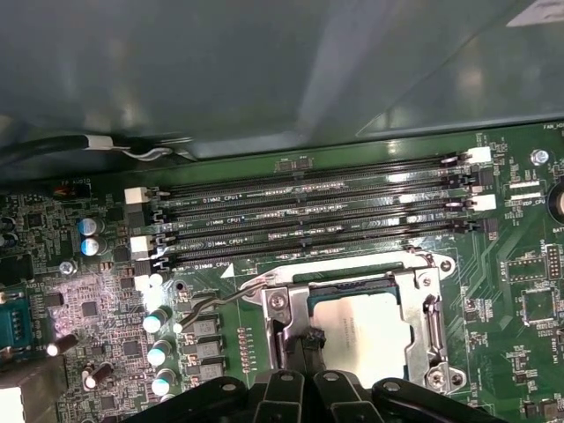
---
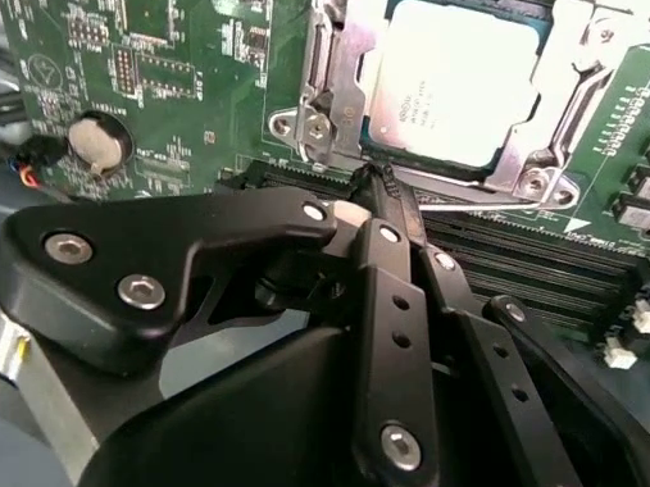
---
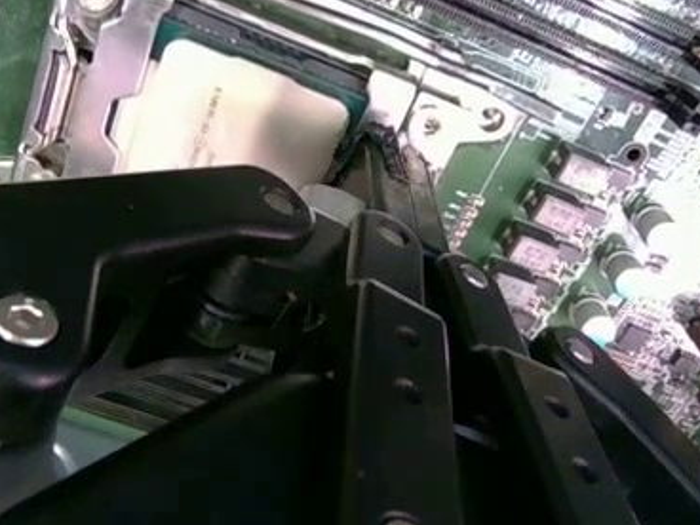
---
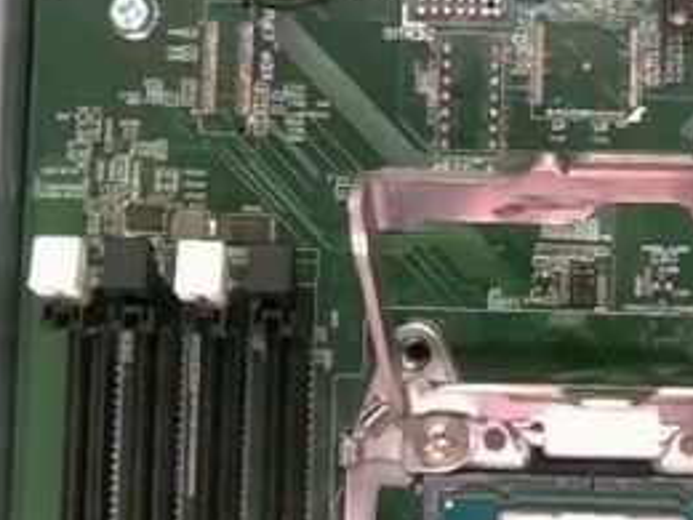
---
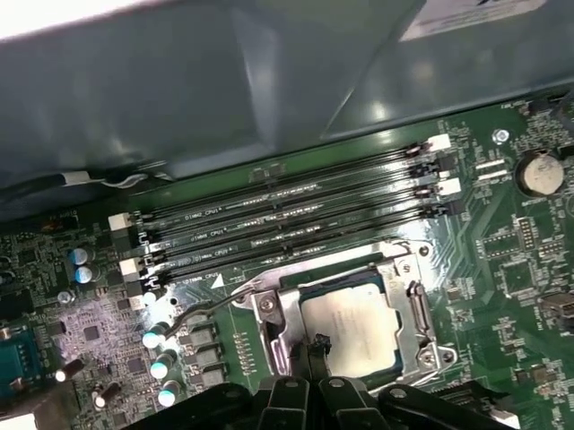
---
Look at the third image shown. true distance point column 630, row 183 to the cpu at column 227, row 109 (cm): 8.9
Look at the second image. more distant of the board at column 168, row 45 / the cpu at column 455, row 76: board
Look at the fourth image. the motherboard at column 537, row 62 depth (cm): 16.5
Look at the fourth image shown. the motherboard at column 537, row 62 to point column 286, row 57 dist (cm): 4.0
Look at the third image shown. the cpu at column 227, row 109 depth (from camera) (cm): 14.9
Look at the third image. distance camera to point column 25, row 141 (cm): 15.5
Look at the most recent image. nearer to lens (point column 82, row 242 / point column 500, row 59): point column 500, row 59
